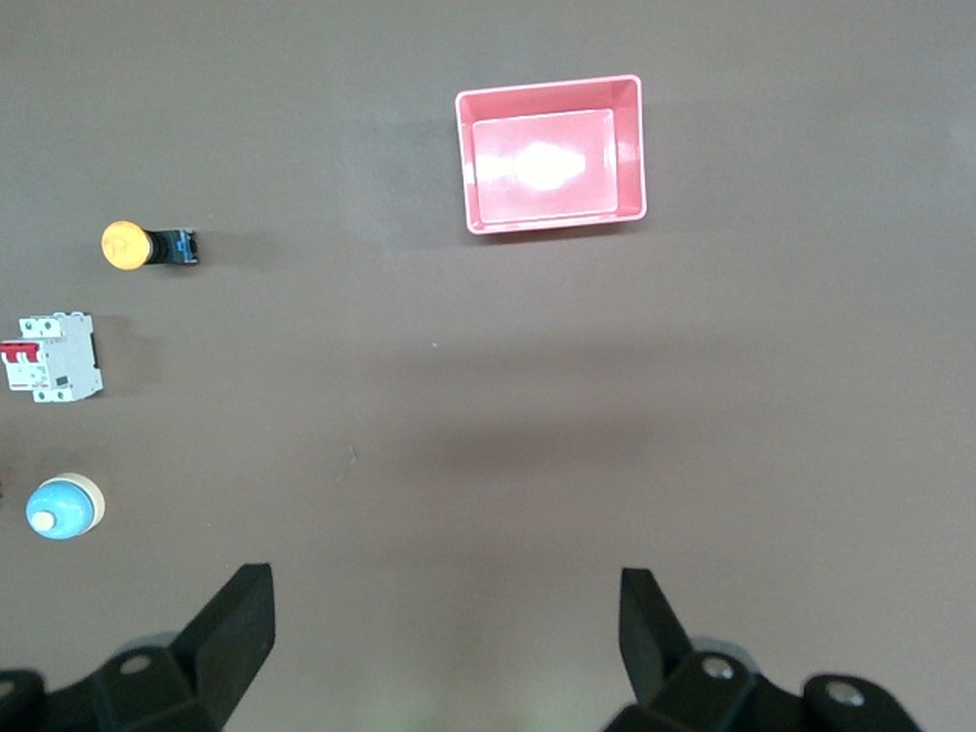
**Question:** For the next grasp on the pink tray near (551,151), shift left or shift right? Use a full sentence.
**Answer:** To line up with the pink tray near (551,151), the gripper must shift right.

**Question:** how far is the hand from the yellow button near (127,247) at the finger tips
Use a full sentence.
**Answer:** The straight-line distance between the gripper tips and the yellow button near (127,247) is 44.8 cm.

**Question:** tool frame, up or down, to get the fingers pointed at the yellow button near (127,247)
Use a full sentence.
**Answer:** To aim directly at the yellow button near (127,247), the end effector must shift, in its own frame, up.

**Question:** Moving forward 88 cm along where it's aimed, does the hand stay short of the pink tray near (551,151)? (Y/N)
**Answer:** N

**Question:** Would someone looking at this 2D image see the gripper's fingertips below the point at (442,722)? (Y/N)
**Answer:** N.

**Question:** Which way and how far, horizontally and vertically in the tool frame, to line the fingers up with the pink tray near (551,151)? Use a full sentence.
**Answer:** Aligning the claw with the pink tray near (551,151) in the gripper's own frame takes 6.7 cm right and 21.0 cm up.

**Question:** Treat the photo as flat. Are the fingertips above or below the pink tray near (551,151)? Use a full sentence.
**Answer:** In the photo, the fingertips are below the pink tray near (551,151).

